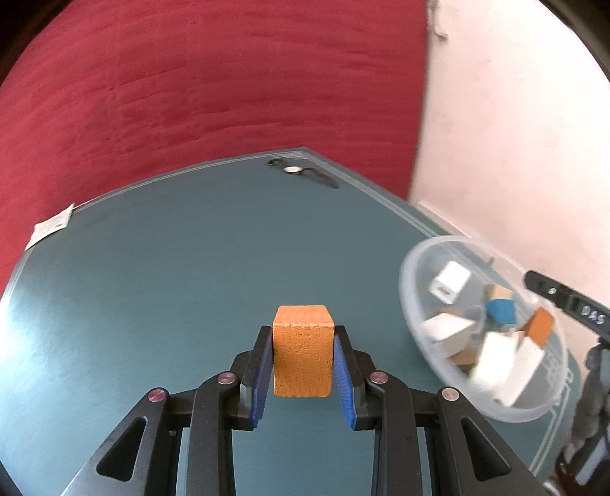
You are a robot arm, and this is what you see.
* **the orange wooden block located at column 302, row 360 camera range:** 0.112 metres
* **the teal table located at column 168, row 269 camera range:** 0.241 metres
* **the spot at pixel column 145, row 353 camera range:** 0.158 metres
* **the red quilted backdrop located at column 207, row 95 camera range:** 0.451 metres
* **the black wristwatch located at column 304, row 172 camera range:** 0.469 metres
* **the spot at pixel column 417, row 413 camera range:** 0.060 metres
